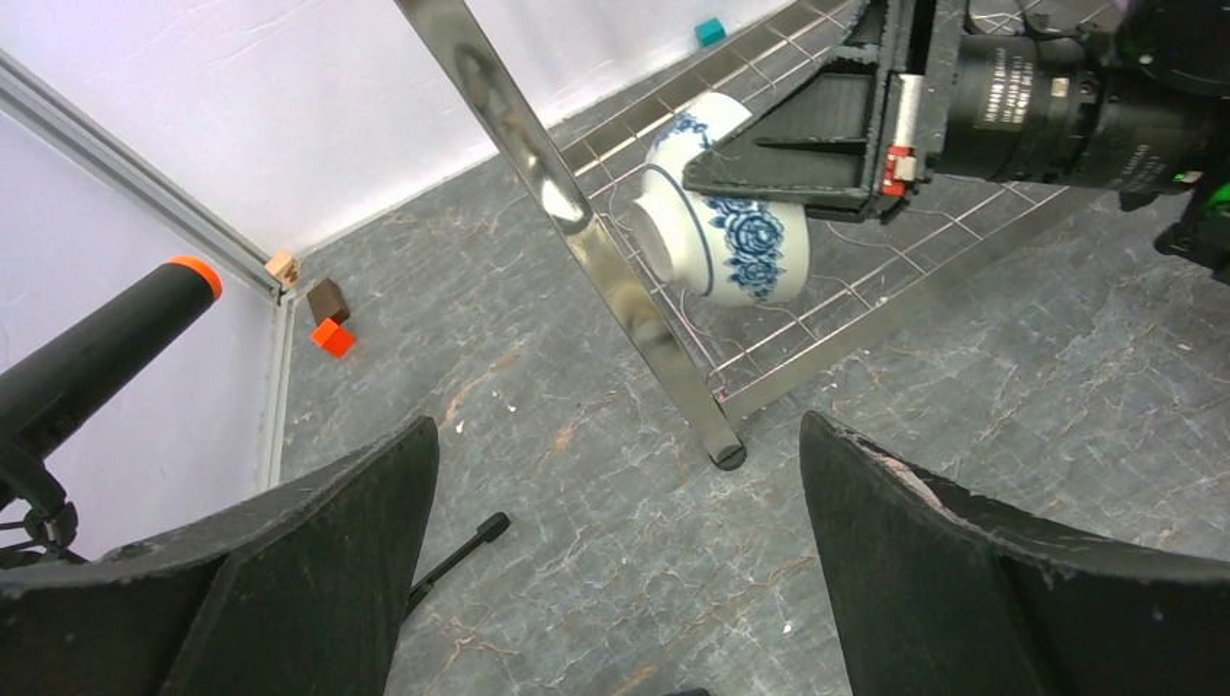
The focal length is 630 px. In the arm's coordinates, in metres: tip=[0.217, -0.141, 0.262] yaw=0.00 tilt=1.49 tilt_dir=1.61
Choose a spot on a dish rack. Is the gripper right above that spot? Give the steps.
Dish rack: pixel (728, 355)
Spot straight below the gripper: (782, 626)
Error right in the picture ≈ -0.012 m
Error up in the picture ≈ 0.180 m
Picture right, in the arm's axes = (cos(yaw), sin(yaw)) = (cos(0.00), sin(0.00)) = (1.000, 0.000)
Picture up, in the arm's axes = (-sin(yaw), cos(yaw)) = (0.000, 1.000)
Move = error right × picture right + error up × picture up = -0.012 × (1.000, 0.000) + 0.180 × (0.000, 1.000) = (-0.012, 0.180) m
Target = tip + move = (0.217, -0.141) + (-0.012, 0.180) = (0.205, 0.039) m
Distance to move = √((-0.012)² + 0.180²) = 0.180 m
Lined up (within 0.02 m)? 0.180 ≥ 0.02, so no
